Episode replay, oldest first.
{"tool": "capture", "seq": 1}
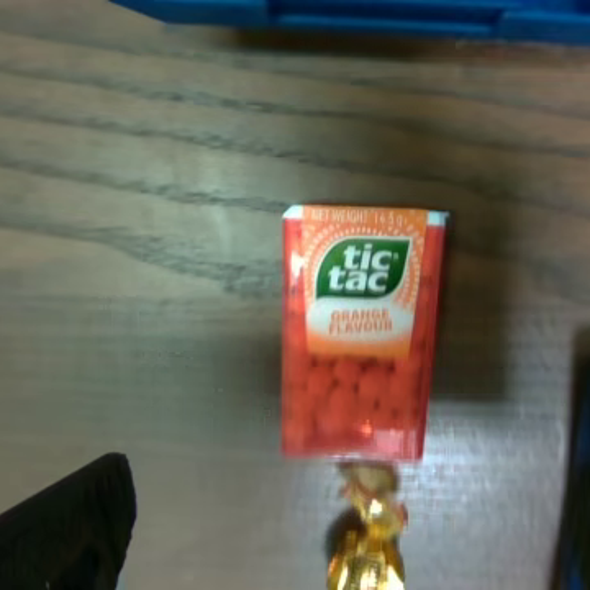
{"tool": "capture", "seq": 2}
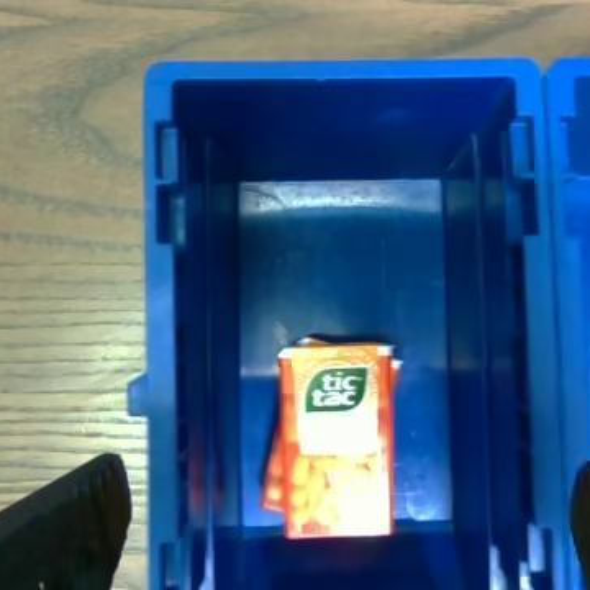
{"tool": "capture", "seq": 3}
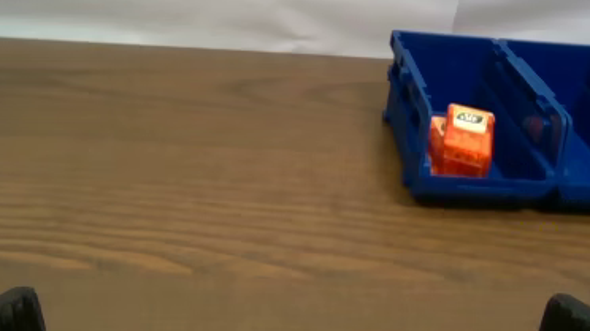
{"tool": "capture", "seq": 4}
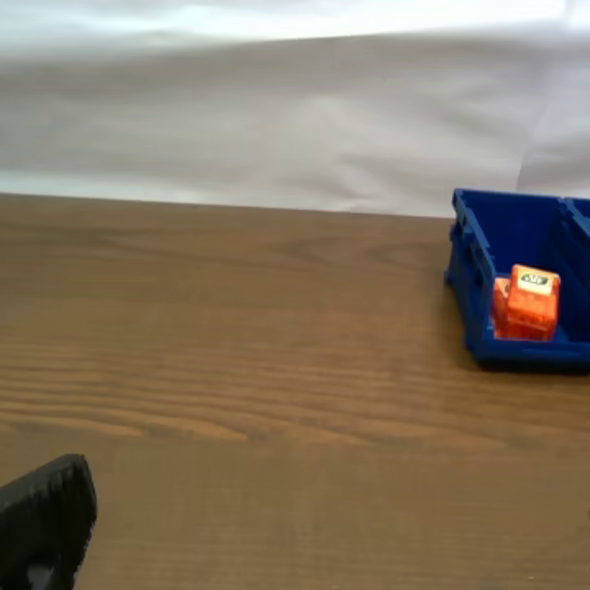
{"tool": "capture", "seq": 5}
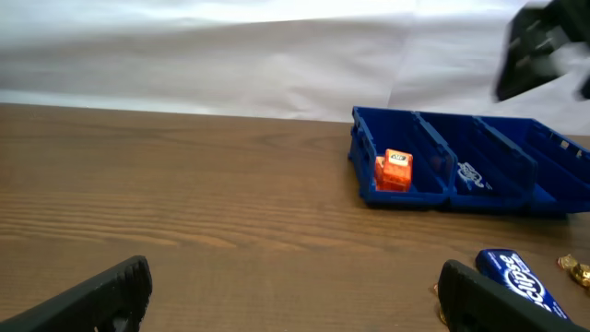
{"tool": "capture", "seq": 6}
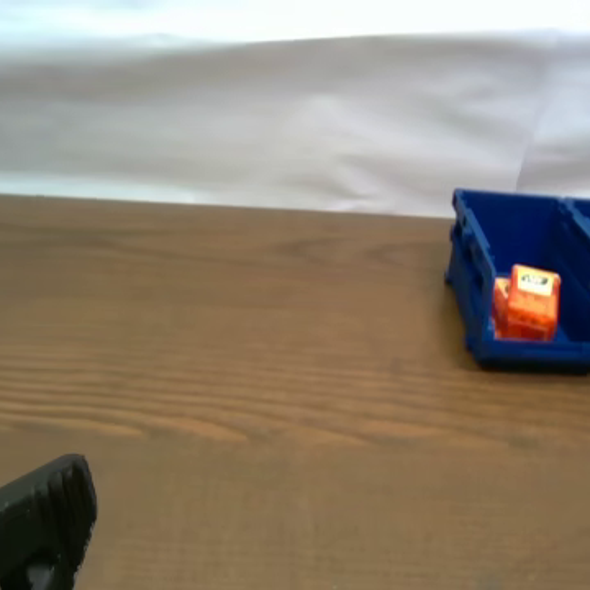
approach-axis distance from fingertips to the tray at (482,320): 27.2 centimetres
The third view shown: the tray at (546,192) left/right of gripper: Right
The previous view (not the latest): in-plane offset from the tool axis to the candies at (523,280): Right by 21.1 centimetres, down by 14.4 centimetres
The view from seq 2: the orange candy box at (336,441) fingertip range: 6.1 centimetres
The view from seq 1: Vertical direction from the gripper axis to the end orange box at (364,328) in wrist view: Up
